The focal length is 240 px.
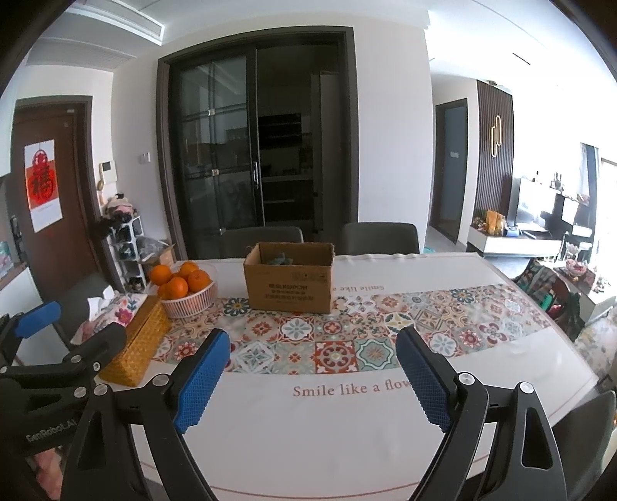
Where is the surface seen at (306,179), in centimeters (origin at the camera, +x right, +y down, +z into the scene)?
(-8.5, -130.3, 345.8)

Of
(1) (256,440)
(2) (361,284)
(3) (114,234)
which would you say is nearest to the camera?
(1) (256,440)

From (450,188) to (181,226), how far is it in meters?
3.65

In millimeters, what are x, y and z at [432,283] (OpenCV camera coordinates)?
(431, 63, 770)

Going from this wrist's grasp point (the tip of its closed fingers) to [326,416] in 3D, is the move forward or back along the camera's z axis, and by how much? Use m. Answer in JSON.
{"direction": "forward", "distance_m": 0.246}

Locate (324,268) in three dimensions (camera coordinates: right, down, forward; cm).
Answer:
(3.1, 0.7, 58.2)

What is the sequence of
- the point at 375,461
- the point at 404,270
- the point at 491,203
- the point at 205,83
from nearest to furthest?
the point at 375,461
the point at 404,270
the point at 205,83
the point at 491,203

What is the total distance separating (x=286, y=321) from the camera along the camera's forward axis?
62.6 cm

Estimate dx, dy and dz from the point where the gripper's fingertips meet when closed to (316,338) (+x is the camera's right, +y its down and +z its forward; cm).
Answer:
(1.0, 14.4, 43.9)

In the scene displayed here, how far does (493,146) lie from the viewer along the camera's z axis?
2.00m

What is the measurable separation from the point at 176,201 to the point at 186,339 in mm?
1663

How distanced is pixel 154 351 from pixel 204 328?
163 mm

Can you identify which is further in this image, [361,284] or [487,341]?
[361,284]

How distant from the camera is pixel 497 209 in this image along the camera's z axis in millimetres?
2425

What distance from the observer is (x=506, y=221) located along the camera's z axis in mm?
2450

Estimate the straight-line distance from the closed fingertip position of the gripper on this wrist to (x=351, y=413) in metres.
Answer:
0.35

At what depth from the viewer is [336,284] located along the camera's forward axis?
0.79m

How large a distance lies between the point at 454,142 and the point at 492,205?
3.867 ft

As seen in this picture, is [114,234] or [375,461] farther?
[114,234]

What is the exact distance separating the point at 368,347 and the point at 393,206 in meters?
1.44

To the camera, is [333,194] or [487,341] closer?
[487,341]

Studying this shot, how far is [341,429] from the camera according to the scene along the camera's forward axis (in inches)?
13.67

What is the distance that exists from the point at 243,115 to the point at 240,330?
5.328 feet

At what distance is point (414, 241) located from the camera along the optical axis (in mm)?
1031

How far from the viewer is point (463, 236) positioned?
2.79 meters

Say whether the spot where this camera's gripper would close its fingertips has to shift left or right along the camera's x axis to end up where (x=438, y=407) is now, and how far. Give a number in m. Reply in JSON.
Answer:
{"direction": "right", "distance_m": 0.047}

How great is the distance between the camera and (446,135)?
2.95 metres
